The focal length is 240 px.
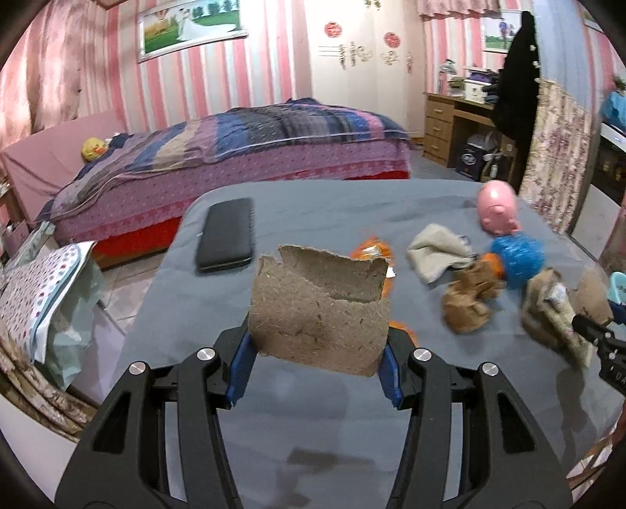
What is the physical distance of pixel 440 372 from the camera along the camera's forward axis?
0.06 metres

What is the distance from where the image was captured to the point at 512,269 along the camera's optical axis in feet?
0.71

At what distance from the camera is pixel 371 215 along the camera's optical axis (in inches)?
13.97

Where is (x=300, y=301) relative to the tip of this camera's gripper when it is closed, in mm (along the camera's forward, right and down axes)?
(-42, -4, -15)

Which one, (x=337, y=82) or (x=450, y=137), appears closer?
(x=450, y=137)

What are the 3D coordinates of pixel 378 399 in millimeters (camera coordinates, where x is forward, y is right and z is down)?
(160, 51, 119)

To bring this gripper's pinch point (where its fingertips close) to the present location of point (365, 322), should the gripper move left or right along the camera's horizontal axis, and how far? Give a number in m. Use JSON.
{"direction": "right", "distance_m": 0.020}

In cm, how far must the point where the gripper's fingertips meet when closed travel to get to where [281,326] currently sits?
4.4

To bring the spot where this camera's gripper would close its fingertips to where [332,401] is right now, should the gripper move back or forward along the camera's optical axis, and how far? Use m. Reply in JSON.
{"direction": "forward", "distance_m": 0.032}

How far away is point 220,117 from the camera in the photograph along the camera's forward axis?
167.9 cm

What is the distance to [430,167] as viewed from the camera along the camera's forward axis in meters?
2.05

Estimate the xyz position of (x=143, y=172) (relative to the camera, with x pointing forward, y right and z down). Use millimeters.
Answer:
(845, -755, -340)

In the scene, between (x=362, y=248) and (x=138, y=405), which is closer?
(x=138, y=405)

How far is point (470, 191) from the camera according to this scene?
0.42 m

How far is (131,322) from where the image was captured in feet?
2.56

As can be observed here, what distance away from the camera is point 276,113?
4.316 ft

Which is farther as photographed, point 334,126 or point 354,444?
point 334,126

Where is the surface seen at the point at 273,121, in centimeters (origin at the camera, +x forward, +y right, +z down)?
(106.6, -19.4, -63.1)

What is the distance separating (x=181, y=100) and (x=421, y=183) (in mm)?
2907

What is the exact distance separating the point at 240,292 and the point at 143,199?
0.99 metres

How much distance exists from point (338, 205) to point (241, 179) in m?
0.79

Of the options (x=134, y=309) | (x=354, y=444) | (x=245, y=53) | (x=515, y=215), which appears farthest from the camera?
(x=245, y=53)

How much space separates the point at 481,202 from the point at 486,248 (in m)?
0.09

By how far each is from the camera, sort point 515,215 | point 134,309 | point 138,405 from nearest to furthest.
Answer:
point 138,405
point 515,215
point 134,309

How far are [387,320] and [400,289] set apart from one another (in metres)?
0.18

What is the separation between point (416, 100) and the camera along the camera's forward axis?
244.7cm

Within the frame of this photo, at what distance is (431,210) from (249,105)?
285.4 cm
